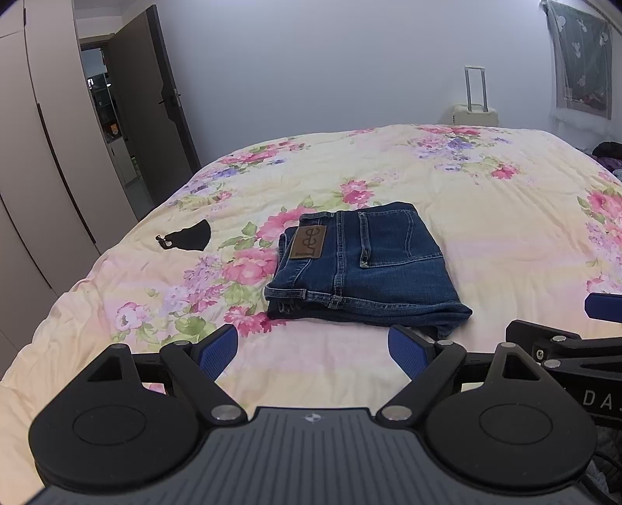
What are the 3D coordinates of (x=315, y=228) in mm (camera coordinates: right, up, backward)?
(5, 52, -500)

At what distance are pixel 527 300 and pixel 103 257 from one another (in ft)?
3.01

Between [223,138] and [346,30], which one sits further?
[223,138]

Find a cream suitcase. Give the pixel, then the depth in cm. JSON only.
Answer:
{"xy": [476, 111], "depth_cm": 169.4}

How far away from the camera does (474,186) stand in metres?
0.61

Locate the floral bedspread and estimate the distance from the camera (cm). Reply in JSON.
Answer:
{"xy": [486, 218], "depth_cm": 50.6}

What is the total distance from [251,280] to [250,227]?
193 millimetres

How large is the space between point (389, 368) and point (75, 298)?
67.8cm

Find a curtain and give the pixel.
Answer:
[579,58]

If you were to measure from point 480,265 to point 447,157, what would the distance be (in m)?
0.51

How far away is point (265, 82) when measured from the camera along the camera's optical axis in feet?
6.64

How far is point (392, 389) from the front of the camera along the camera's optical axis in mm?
284

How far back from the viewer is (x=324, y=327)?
15.05 inches

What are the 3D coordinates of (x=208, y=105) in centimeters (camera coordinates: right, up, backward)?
(-92.7, 136.6, -220.6)

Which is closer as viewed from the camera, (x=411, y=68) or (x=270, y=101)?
(x=411, y=68)

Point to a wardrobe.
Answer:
(34,163)

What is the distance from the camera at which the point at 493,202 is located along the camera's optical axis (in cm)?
54.5

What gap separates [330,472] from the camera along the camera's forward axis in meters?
0.04

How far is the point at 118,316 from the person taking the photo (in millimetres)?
442

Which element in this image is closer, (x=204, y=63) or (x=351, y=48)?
(x=351, y=48)

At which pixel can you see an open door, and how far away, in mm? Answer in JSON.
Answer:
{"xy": [155, 108], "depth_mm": 2054}

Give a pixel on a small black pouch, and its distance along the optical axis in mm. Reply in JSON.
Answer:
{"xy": [186, 236], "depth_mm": 670}

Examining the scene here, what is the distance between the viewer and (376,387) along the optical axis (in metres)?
0.29
